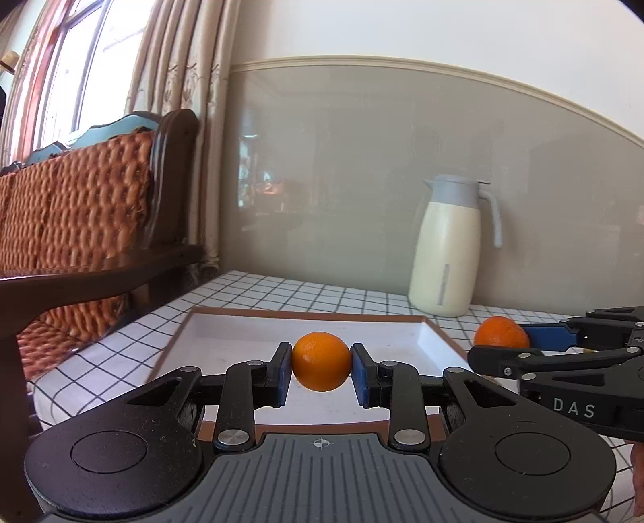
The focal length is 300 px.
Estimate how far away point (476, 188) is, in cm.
50.2
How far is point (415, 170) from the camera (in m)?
0.628
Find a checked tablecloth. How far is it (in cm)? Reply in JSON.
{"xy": [282, 294], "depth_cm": 59.5}
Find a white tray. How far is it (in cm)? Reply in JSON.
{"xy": [225, 334], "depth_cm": 38.3}
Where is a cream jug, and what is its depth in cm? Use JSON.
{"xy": [446, 249], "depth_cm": 52.0}
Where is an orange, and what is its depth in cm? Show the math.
Pixel: (322, 356)
Edges: (321, 332), (321, 391)
Span in the image = 391 - 332 = 59 px
Real span ~ 2.8 cm
Distance from the camera = focal length * real span / span in the image = 300 * 2.8 / 59 = 14.2 cm
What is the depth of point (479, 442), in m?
0.054
